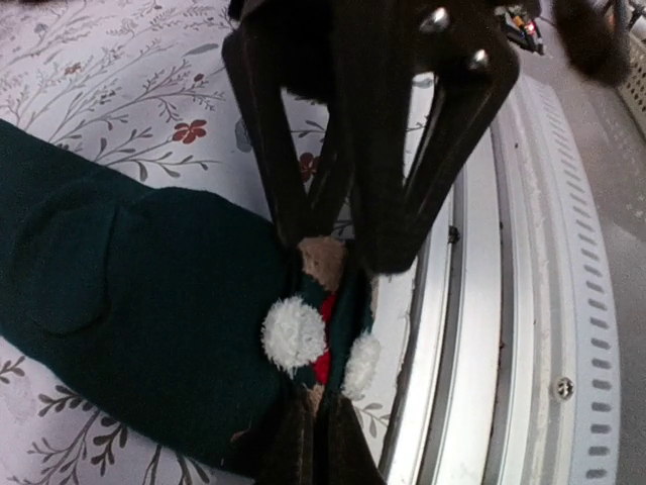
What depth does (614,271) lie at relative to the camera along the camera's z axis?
0.519ft

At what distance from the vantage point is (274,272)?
116 millimetres

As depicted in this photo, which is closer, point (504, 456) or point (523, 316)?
point (504, 456)

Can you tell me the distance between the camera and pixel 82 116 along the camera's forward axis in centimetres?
15.3

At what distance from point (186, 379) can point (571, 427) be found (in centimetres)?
15.9

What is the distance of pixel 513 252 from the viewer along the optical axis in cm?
15.3

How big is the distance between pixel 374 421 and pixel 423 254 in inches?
2.86

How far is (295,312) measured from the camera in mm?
99

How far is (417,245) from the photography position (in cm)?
8.9

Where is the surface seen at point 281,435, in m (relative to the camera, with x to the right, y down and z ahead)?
(-0.009, 0.046, 0.071)

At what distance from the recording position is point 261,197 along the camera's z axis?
14.4cm

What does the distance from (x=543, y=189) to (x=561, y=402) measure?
0.410 feet

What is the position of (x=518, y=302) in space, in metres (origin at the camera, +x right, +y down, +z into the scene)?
(0.091, 0.030, 0.139)

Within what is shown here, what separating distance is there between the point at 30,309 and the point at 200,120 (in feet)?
0.390

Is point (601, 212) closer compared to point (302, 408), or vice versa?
point (302, 408)

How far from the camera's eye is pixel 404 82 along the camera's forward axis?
64 mm

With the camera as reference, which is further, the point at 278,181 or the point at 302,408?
the point at 278,181
